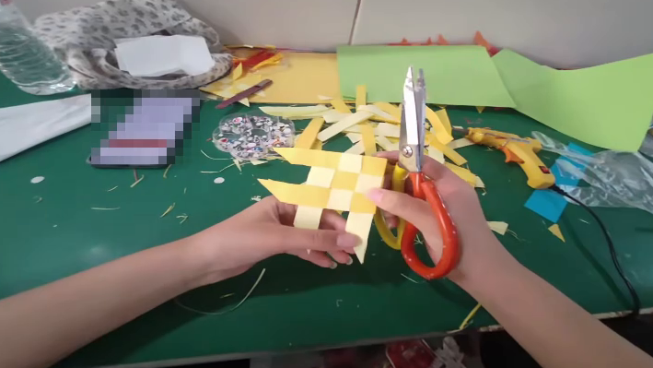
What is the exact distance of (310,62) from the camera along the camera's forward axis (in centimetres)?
49.4

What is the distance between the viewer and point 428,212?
7.57 inches

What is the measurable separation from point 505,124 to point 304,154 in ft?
1.23

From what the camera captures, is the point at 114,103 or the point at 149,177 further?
the point at 114,103

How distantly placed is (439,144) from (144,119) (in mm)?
389

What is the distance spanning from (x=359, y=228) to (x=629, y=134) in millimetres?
487

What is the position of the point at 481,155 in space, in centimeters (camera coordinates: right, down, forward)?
(21.6, -5.1, 38.7)

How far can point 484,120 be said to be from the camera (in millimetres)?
438

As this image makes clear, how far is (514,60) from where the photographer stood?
0.49 metres

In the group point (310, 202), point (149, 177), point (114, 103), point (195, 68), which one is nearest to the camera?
point (310, 202)

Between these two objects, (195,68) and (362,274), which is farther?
(195,68)

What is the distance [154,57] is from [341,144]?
31.6 cm

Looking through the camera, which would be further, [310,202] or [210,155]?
[210,155]

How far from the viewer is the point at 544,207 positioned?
0.34 meters

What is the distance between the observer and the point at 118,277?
0.21 metres

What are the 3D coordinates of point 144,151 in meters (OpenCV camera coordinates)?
(-0.209, -0.050, 0.342)

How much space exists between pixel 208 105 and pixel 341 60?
0.27 metres

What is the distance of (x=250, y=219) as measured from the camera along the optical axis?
23.1cm

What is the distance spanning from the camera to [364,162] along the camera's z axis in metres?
0.23

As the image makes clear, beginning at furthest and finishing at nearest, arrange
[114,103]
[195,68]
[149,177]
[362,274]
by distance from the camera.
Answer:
[195,68] > [114,103] > [149,177] > [362,274]

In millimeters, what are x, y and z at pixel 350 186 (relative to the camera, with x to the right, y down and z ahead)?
(19, 2, 227)

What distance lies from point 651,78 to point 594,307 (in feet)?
1.42

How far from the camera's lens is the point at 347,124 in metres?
0.39
